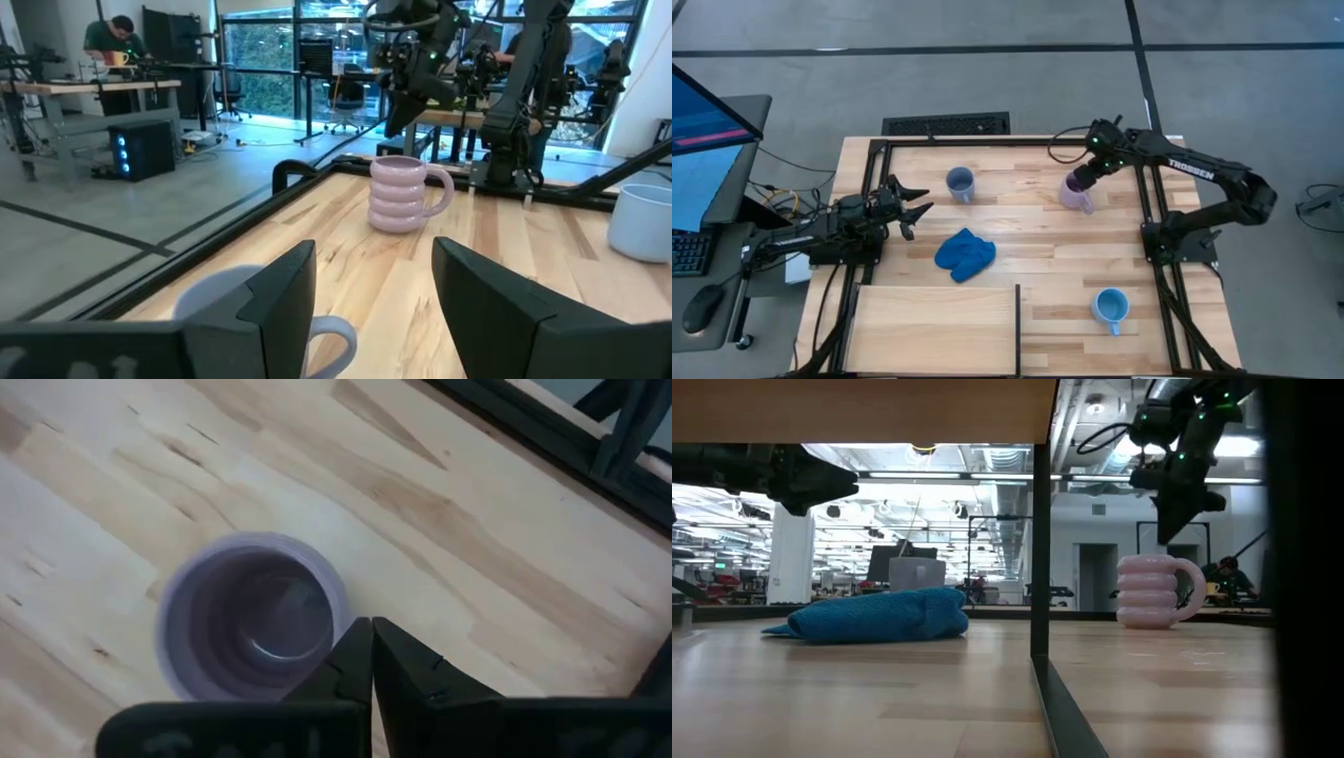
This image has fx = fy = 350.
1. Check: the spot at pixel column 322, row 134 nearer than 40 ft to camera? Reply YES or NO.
YES.
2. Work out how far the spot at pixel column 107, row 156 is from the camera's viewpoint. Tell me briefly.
10.7 ft from the camera.
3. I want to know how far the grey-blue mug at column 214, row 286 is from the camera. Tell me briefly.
About 0.8 ft.
